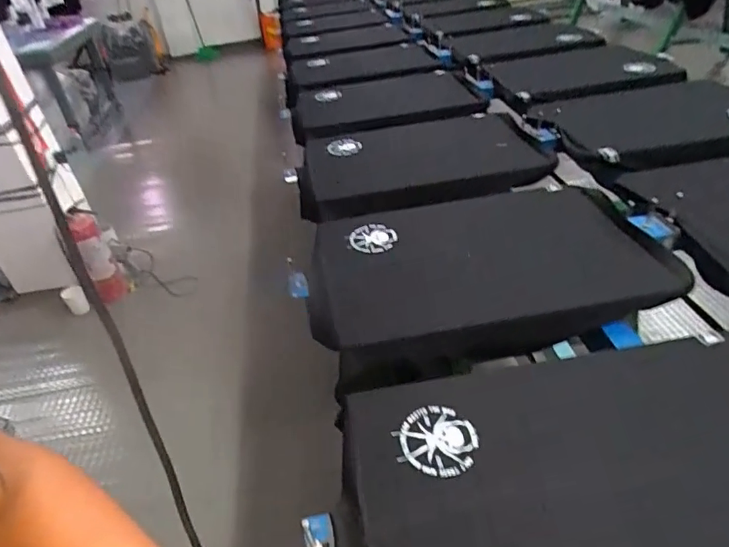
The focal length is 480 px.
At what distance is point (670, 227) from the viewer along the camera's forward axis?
101.3 cm

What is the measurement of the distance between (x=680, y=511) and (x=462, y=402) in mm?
279

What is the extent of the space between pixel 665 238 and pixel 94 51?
2.286 m

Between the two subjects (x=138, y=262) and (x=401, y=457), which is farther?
(x=138, y=262)

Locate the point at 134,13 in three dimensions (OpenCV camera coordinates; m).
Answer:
(-0.949, -1.072, 1.924)

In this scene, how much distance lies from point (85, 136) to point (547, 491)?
8.270 ft

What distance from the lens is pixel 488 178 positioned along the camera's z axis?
1.250m

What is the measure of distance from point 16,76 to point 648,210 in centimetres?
166.5

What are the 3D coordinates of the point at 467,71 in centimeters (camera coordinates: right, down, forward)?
(43.4, -85.6, 203.7)

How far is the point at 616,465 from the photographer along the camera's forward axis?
24.88 inches

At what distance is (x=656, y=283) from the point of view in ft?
2.823

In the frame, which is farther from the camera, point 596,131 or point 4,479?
point 596,131

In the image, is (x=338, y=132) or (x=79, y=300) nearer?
(x=338, y=132)

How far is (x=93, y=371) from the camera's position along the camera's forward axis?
5.767 feet

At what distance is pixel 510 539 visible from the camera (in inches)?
23.29

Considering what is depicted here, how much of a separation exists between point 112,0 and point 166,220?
0.978 meters

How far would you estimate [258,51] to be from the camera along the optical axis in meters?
2.449

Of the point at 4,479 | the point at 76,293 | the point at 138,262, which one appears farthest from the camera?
the point at 138,262

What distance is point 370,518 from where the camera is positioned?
0.597 meters

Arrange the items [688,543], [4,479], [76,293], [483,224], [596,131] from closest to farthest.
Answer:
[4,479] → [688,543] → [483,224] → [596,131] → [76,293]

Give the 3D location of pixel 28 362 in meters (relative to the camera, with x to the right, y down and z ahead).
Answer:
(-1.230, 0.326, 1.692)

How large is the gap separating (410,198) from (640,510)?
85.7cm

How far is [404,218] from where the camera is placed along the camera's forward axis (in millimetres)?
1095
